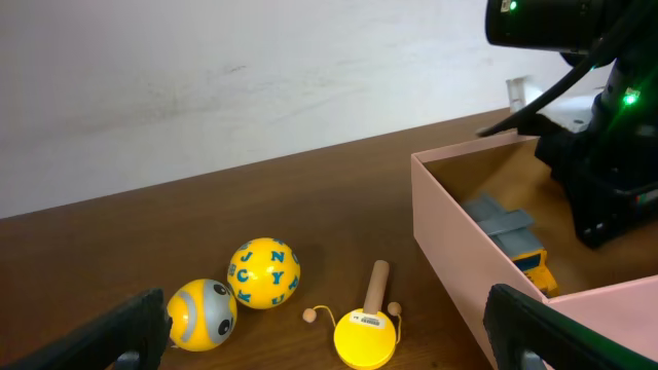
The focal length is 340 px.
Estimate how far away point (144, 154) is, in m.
0.570
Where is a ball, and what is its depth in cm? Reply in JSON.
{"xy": [263, 267], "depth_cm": 28.1}
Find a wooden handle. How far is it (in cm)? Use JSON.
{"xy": [380, 270], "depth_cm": 31.4}
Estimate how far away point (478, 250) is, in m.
0.221
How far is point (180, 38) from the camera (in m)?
0.500
